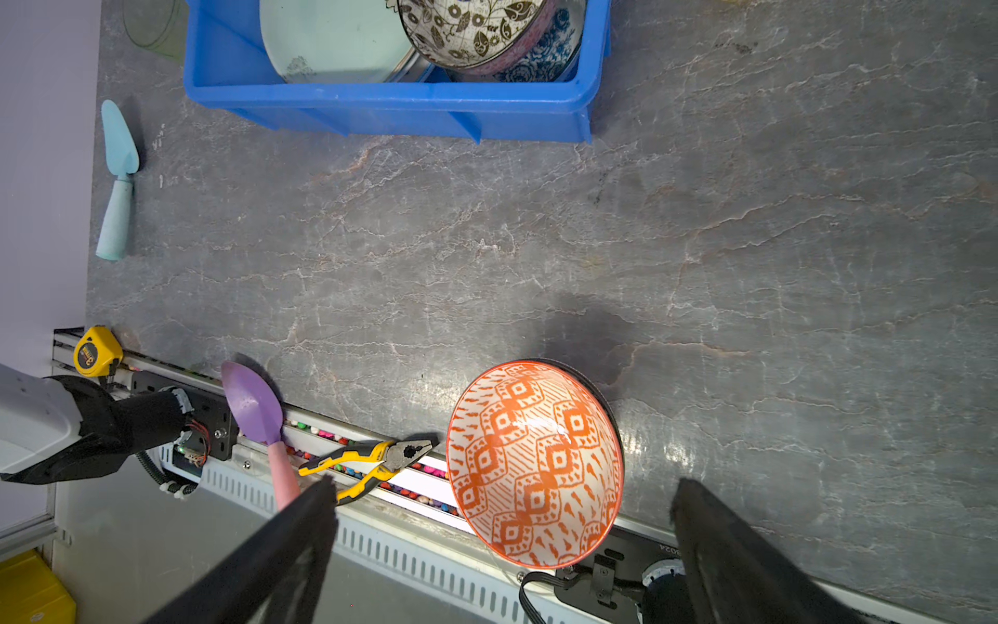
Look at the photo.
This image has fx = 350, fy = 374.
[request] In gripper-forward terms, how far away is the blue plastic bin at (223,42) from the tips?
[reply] Roughly 33.2 centimetres
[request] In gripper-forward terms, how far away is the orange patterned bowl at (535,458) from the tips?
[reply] Roughly 12.5 centimetres
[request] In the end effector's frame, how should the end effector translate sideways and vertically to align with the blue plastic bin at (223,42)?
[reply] 25.7 centimetres left, then 14.2 centimetres up
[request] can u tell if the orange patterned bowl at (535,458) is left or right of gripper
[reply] Right
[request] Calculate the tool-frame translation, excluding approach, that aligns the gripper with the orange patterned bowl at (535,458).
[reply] 2.6 centimetres right, then 13.2 centimetres down
